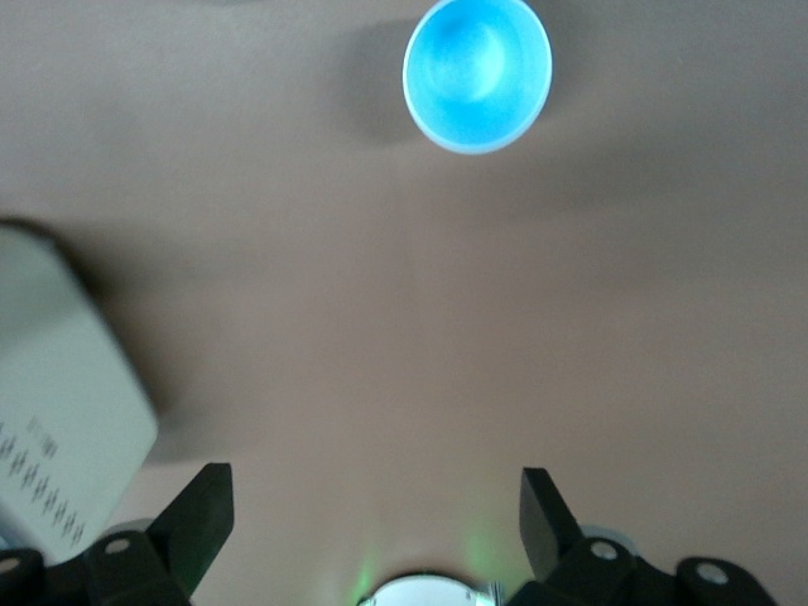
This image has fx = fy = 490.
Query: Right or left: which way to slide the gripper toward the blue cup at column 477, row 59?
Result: Right.
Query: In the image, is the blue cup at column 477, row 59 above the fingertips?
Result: Yes.
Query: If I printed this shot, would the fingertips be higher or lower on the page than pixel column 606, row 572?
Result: Higher.
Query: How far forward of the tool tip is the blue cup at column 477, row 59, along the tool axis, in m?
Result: 0.174 m.
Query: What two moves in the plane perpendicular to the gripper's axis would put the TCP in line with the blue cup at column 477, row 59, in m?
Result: 0.056 m right; 0.211 m up.
